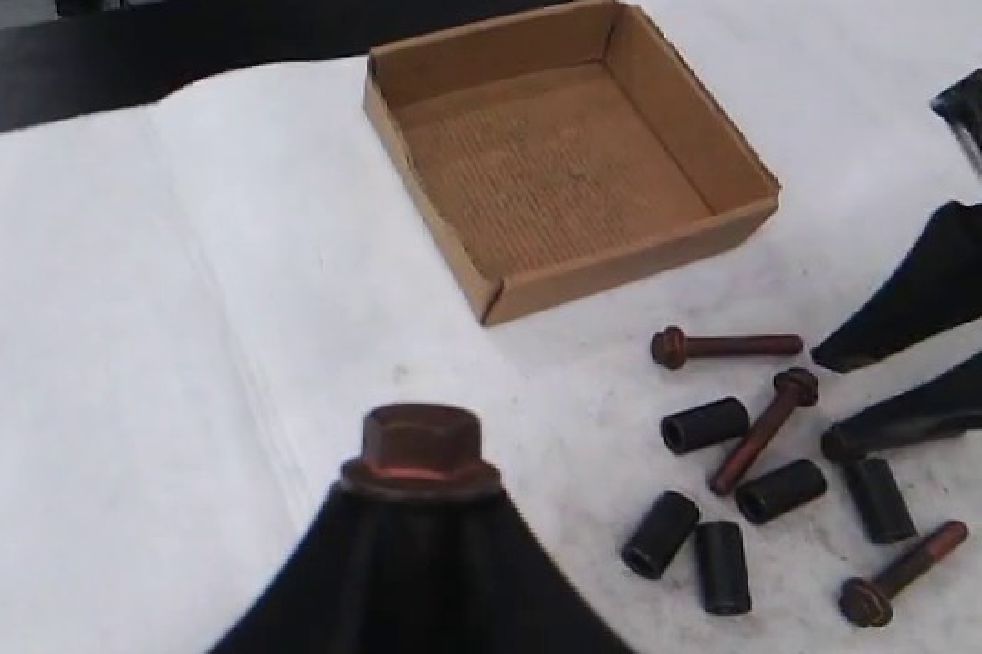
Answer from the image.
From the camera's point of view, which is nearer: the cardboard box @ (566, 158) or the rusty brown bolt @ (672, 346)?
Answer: the rusty brown bolt
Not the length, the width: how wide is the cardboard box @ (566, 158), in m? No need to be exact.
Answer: approximately 0.16m
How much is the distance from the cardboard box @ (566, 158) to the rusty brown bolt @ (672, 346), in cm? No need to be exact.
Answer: approximately 13cm
